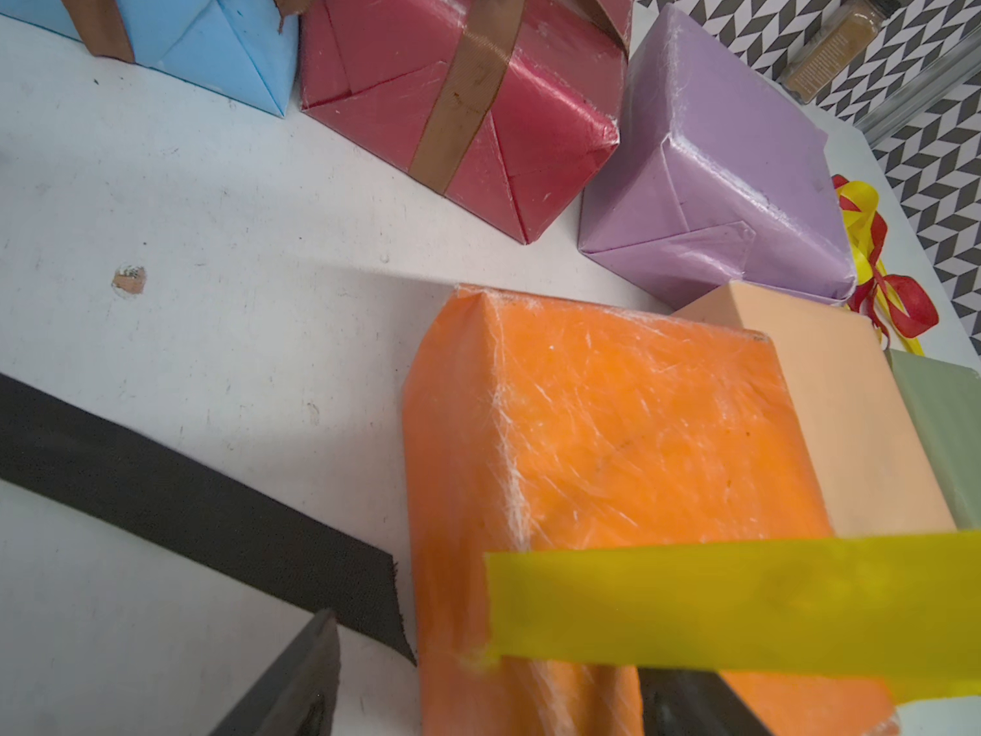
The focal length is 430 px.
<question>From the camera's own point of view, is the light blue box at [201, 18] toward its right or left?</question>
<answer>Left</answer>
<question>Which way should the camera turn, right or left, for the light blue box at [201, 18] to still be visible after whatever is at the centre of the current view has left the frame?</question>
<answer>Left</answer>
